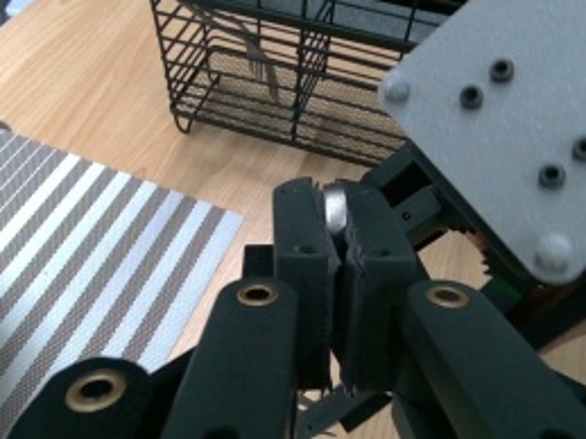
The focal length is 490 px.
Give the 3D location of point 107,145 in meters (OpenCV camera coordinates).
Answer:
(-0.145, -0.057, 0.384)

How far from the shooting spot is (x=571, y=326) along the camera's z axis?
137 mm

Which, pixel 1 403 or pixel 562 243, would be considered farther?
pixel 1 403

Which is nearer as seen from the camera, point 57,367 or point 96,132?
point 57,367

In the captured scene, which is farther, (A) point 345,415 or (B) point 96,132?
(B) point 96,132

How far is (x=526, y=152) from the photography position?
0.107m

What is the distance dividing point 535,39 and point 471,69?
14 millimetres

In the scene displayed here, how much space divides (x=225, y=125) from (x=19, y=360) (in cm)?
21.2

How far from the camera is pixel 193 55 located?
40.1cm

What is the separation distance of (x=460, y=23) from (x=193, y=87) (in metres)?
0.339

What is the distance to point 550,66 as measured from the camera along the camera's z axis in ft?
0.340

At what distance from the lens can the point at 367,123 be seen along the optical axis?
0.404 metres

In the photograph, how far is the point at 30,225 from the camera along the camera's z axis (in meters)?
0.340

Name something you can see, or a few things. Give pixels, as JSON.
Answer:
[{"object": "fork", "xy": [333, 202]}]

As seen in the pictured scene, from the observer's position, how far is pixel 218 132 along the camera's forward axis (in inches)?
15.64

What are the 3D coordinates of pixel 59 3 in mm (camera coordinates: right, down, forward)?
(-232, -215, 490)

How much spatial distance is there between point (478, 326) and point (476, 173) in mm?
51

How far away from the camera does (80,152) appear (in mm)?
379
